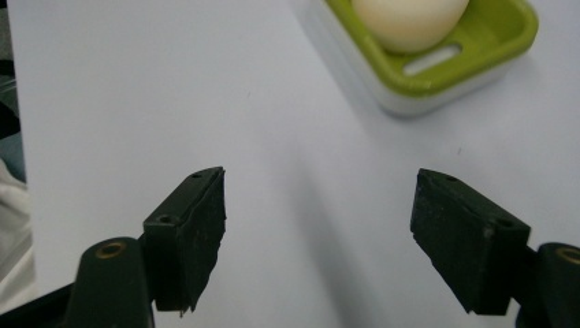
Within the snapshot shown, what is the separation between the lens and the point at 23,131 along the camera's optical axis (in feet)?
0.724

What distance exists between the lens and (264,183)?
0.610 ft

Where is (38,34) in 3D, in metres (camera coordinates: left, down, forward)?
(0.213, -0.110, 0.251)

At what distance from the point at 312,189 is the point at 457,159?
89 mm

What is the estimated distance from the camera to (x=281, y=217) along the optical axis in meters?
0.178

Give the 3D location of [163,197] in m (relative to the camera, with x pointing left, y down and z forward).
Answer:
(0.081, 0.022, 0.191)

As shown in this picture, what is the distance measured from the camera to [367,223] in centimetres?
17.1

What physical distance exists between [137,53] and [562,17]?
306 millimetres

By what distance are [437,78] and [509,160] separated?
0.233ft

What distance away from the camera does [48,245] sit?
18.9 cm

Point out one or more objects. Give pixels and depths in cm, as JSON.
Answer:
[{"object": "dish", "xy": [479, 62], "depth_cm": 15.3}]

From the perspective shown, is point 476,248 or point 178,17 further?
point 178,17

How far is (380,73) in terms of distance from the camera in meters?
0.160

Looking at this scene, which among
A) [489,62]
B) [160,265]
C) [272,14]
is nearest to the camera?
[160,265]

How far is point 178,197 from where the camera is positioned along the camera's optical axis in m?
0.077

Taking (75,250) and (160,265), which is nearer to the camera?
(160,265)

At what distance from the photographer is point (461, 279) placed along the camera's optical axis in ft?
0.245
